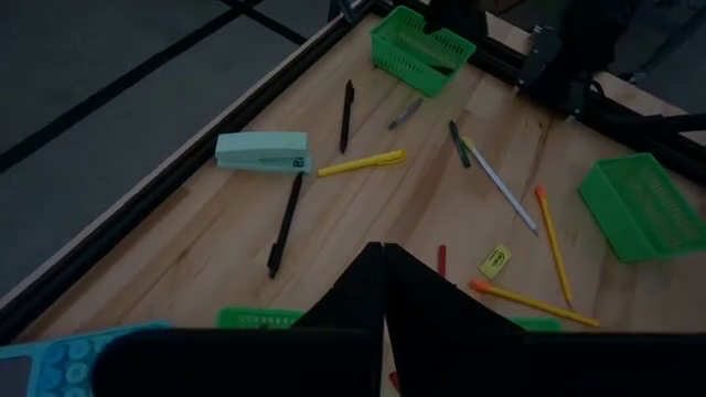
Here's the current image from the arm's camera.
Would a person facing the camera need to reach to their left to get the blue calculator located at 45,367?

no

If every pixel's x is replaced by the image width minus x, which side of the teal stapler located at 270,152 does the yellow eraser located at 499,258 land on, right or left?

left

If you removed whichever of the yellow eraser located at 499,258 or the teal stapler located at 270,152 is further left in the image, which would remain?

the yellow eraser

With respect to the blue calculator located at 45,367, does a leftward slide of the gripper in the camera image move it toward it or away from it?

toward it

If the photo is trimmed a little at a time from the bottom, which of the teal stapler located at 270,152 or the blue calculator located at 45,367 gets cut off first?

the blue calculator

